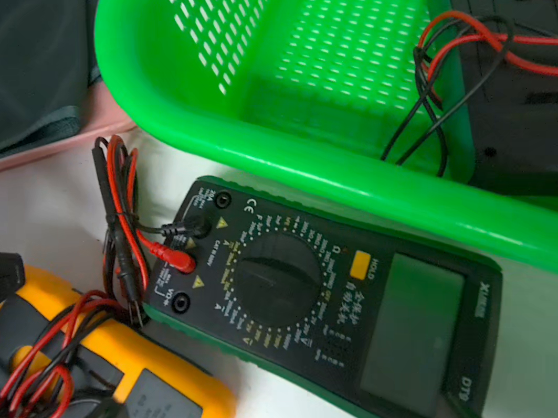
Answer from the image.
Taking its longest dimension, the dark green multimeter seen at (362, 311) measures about 16 cm.
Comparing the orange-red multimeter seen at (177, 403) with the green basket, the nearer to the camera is the orange-red multimeter.
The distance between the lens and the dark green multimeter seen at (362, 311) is 17 cm.
